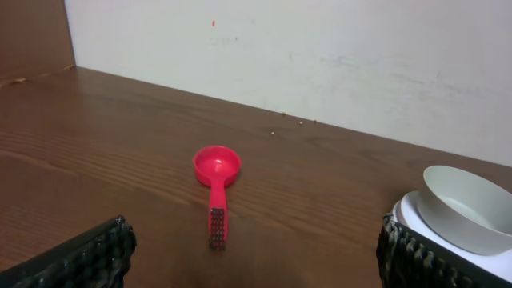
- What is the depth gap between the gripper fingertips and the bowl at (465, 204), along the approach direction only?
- 208 millimeters
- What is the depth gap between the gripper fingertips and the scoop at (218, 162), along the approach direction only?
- 260 millimeters
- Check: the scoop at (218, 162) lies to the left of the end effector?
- Yes
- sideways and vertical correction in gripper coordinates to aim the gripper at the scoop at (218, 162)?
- 59 millimeters to the left, 121 millimeters down
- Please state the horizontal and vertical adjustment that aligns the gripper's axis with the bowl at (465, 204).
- 282 millimeters to the right, 155 millimeters down
